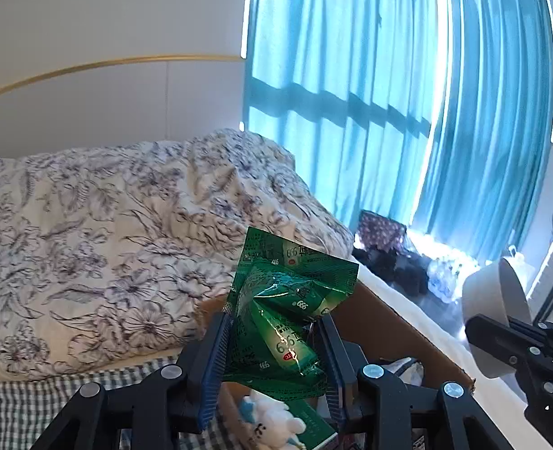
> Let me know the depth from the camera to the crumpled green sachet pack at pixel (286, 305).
About 102 millimeters.
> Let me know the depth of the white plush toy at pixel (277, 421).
About 207 millimeters.
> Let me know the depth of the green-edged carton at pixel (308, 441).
About 215 millimeters.
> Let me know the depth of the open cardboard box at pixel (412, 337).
About 293 millimeters.
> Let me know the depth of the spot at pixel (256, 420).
About 212 millimeters.
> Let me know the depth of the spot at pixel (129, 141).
About 982 millimeters.
